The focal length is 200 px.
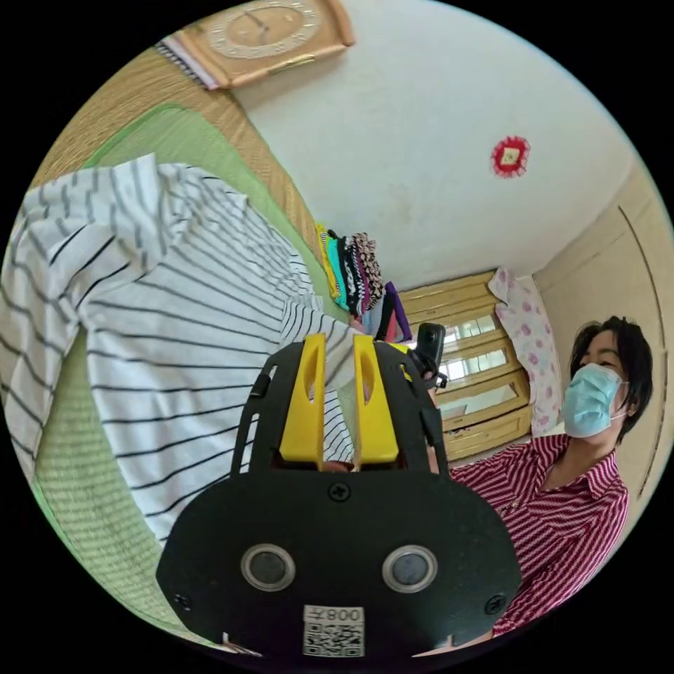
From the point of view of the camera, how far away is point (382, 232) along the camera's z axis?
3.540 feet

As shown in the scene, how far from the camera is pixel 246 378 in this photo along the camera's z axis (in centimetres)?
24.6

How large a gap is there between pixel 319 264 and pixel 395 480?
33.86 inches

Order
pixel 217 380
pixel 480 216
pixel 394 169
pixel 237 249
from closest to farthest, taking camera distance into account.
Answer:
pixel 217 380 < pixel 237 249 < pixel 394 169 < pixel 480 216

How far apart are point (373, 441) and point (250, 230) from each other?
409 millimetres

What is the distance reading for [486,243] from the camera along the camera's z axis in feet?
4.196

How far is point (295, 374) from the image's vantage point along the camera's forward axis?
0.091 m

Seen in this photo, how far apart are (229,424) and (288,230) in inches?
21.44

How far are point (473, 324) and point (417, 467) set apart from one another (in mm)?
2239

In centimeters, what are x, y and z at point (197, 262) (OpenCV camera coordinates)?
(-17.3, -9.8, 19.2)

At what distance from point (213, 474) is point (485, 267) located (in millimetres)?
2556

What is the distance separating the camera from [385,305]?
1.545m

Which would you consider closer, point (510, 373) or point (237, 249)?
point (237, 249)

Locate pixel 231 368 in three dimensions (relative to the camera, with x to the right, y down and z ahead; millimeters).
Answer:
(-135, 32, 222)

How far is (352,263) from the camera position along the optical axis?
0.879 meters

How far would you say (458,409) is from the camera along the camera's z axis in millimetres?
1756

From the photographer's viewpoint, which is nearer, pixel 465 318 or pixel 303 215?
pixel 303 215

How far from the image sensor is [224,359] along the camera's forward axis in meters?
0.216

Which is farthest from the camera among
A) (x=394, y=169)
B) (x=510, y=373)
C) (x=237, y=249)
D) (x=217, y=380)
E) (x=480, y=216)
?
(x=510, y=373)

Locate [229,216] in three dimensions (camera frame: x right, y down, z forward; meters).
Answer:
(-0.189, -0.215, 0.265)

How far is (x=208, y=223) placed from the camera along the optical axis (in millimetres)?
218

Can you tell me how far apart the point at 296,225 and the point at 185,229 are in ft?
1.711

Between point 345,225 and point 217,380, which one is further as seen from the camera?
point 345,225
